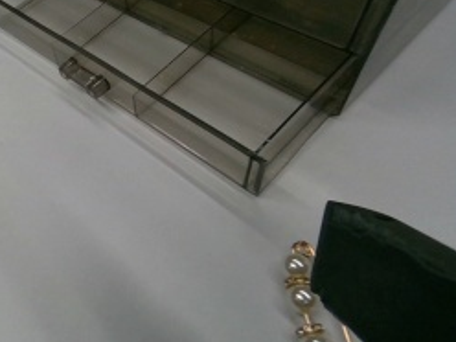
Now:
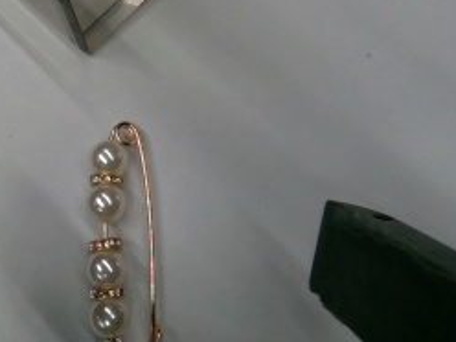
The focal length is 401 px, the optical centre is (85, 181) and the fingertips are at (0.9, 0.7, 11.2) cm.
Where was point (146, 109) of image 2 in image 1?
[309, 232]
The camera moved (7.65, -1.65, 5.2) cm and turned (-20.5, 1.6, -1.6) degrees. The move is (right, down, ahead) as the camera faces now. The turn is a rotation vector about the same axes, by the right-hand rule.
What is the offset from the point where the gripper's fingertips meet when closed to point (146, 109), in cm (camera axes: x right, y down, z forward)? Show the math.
Match in image 1: (309, 232)
Lens distortion: small
Without the rotation = (309, 232) rotated by (20.5, -1.6, 1.6) degrees = (298, 93)
Shift in x = 298 − 146 = 152 px
Pixels from centre = 298 − 85 = 213 px
Depth = (focal length × move right − pixels from centre × move ahead) ÷ shift = (401 × 7.65 − 213 × 5.2) ÷ 152 = (3067.65 − 1107.6) ÷ 152 = 1960.05 ÷ 152 = 12.9 cm
Right of the camera = (x − centre x) × depth ÷ focal length = (146 − 85) × 12.9 ÷ 401 = 2.0 cm
Down from the camera = (y − centre y) × depth ÷ focal length = (109 − 181) × 12.9 ÷ 401 = -2.3 cm
Offset = (right, down, depth) − fingertips = (2.0, -2.3, 12.9) − (0.9, 0.7, 11.2) = (1.1, -3.0, 1.7) cm
Is that point where the fingertips would close? no
